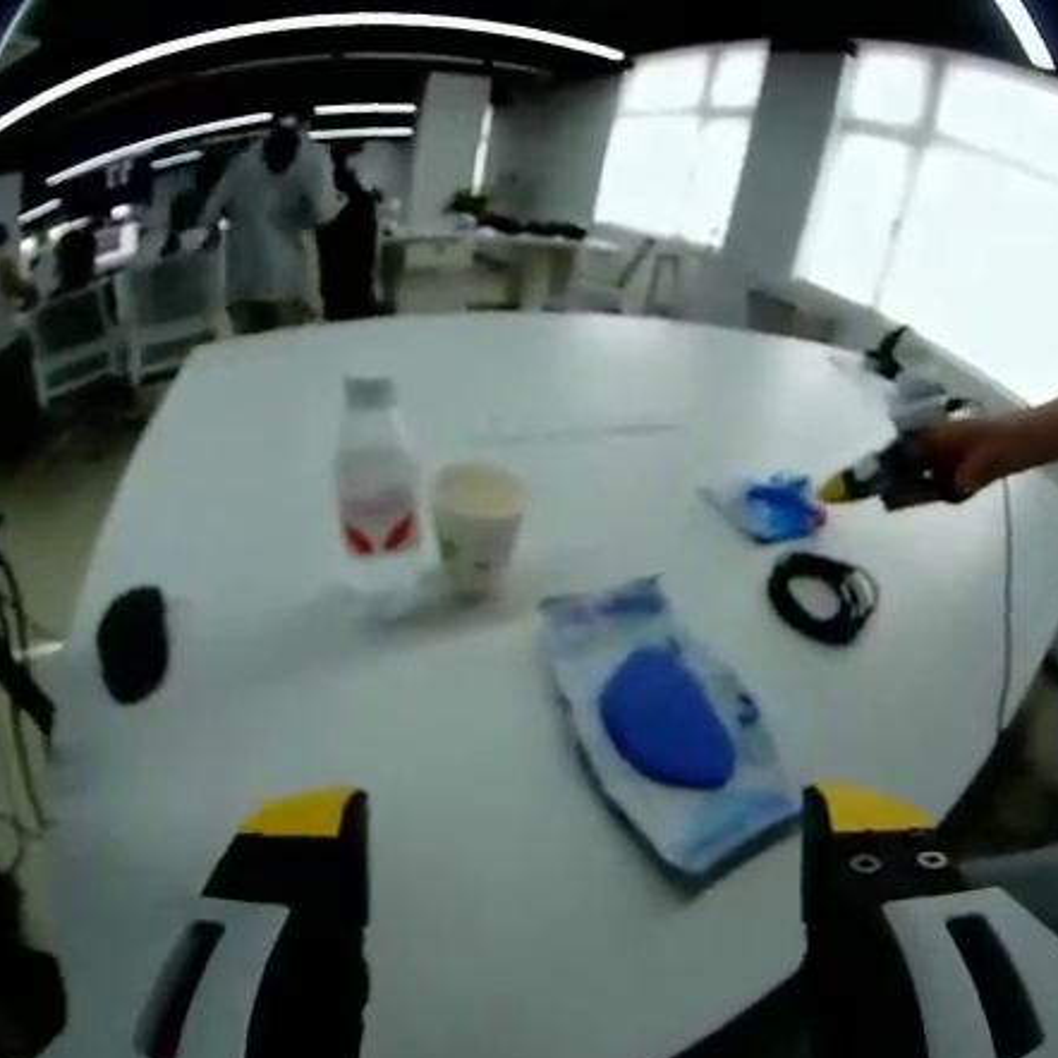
Longest visible extent of the paper cup @ (477, 496) (cm)?
Answer: Approx. 9.5 centimeters.
I need the width of the paper cup @ (477, 496). In cm, please.
Answer: Approx. 5.6 centimeters.
The bottle @ (374, 455) is how far from the camera (cm)?
Answer: Approx. 26.8 centimeters.
Tell me how far into the scene the white pillar @ (444, 161) sits, measured from the camera. In cm, please.
Answer: Approx. 396.8 centimeters.
